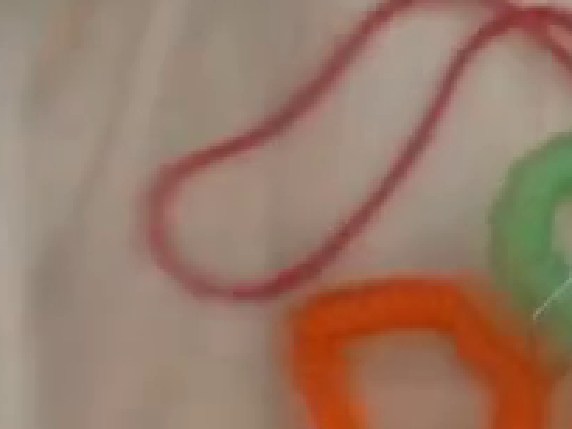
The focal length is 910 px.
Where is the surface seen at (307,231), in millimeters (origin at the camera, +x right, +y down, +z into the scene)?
(4, 3, 169)

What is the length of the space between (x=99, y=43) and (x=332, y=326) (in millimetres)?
69

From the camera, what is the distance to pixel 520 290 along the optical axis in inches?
6.13

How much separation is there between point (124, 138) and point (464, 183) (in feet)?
0.209

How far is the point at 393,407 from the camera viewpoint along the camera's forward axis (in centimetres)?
16.3

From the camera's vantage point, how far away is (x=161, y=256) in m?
0.171

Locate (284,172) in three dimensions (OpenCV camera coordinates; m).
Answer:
(0.000, -0.007, 0.170)

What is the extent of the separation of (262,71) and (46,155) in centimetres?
4.4

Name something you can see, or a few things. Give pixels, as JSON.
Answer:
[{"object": "thin red band", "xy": [323, 133]}, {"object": "orange ring", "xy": [393, 421]}]

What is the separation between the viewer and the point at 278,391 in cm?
16.6

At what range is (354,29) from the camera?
17.2 centimetres

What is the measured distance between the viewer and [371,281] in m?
0.166

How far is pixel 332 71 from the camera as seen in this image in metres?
0.171

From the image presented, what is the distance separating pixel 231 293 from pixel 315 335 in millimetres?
18

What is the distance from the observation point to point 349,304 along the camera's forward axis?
0.163 meters
